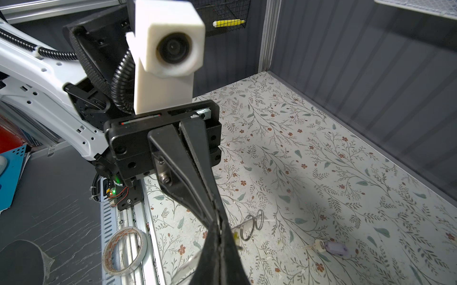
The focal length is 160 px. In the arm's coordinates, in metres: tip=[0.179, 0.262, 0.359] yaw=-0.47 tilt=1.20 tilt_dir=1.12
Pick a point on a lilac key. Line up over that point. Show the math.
Lilac key: at (333, 247)
Spot straight below the gripper: (229, 278)
Gap right in the picture ~ 0.243 m
Gap up in the picture ~ 0.052 m
Picture right, in the arm's axes = (cos(yaw), sin(yaw)) = (cos(-0.47), sin(-0.47)) = (0.892, -0.453)
Picture up, in the arm's axes = (-sin(yaw), cos(yaw)) = (0.453, 0.892)
Move = gap right * picture right + gap up * picture up = 0.243 * (0.892, -0.453) + 0.052 * (0.453, 0.892) = (0.240, -0.064) m
Target = tip + move = (0.179, 0.262) + (0.240, -0.064) = (0.419, 0.198) m
Length of the move = sqrt(0.240**2 + (-0.064)**2) = 0.248 m
Lined up to begin with (within 0.02 m)? 0.248 >= 0.02, so no
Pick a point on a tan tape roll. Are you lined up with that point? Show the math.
Tan tape roll: at (124, 250)
Spot straight below the gripper: (229, 278)
Gap right in the picture ~ -0.257 m
Gap up in the picture ~ 0.048 m
Picture right, in the arm's axes = (cos(yaw), sin(yaw)) = (cos(-0.47), sin(-0.47)) = (0.892, -0.453)
Picture up, in the arm's axes = (-sin(yaw), cos(yaw)) = (0.453, 0.892)
Move = gap right * picture right + gap up * picture up = -0.257 * (0.892, -0.453) + 0.048 * (0.453, 0.892) = (-0.208, 0.159) m
Target = tip + move = (0.179, 0.262) + (-0.208, 0.159) = (-0.029, 0.421) m
Length of the move = sqrt((-0.208)**2 + 0.159**2) = 0.262 m
Lined up (within 0.02 m)? 0.262 >= 0.02, so no
